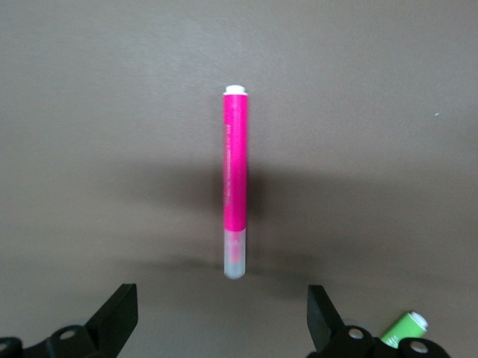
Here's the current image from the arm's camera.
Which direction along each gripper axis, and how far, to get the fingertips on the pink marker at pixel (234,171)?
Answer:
right 0.2 inches, up 2.6 inches, forward 1.6 inches
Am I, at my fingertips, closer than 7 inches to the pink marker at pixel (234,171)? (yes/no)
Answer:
yes
